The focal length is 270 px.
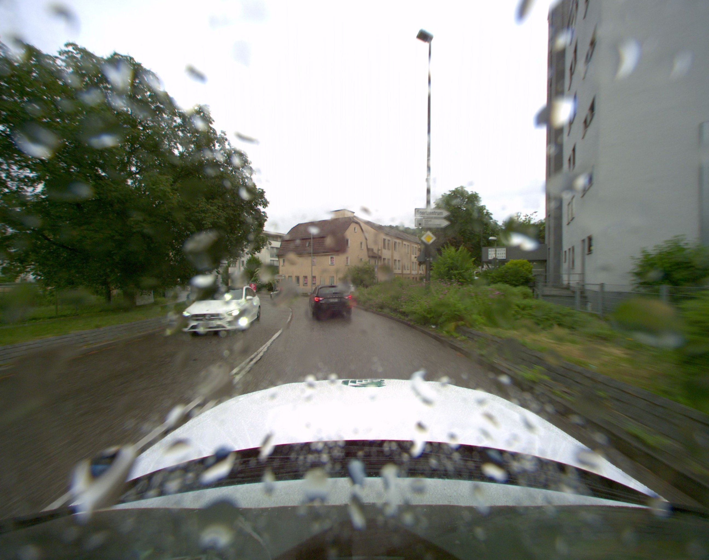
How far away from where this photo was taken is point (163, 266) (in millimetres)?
13370

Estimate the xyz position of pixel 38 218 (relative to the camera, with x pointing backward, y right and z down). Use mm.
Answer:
(-10137, -12264, -2273)

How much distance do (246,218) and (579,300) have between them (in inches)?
591

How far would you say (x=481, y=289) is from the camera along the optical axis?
7461mm

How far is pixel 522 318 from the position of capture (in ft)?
21.7

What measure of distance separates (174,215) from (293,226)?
126 ft

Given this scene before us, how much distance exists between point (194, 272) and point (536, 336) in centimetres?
1621

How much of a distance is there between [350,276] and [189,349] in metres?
32.7

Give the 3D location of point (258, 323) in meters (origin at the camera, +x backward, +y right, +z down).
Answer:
(-10.24, -3.90, 1.73)

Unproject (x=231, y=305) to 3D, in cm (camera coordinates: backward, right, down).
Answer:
(-887, -428, 88)

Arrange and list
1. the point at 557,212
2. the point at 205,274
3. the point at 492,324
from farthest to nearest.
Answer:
the point at 205,274 → the point at 557,212 → the point at 492,324

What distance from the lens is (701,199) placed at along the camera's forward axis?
8.44m

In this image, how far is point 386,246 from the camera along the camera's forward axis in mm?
51639

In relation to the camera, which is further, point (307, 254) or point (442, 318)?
point (307, 254)

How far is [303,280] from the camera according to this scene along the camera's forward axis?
42940 mm

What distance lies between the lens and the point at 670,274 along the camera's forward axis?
7297mm

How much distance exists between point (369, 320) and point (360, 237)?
34400 millimetres

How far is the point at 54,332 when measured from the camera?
6.40m

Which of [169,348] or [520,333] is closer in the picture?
[520,333]

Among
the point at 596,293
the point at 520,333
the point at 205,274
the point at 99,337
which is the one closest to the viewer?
the point at 520,333

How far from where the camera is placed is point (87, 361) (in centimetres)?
549

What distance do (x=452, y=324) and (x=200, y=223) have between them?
41.4 feet

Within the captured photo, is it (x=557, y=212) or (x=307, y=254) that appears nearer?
(x=557, y=212)
